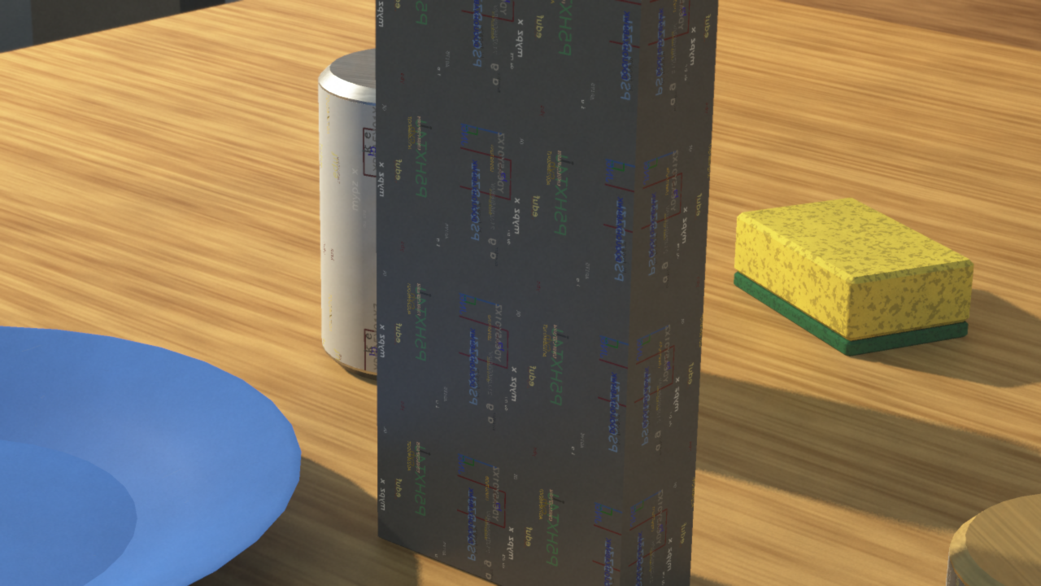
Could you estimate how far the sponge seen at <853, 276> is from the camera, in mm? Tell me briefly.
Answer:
It's 844 millimetres away.
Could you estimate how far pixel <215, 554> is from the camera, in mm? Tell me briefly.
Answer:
It's 644 millimetres away.
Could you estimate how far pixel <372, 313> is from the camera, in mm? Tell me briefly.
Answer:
It's 810 millimetres away.
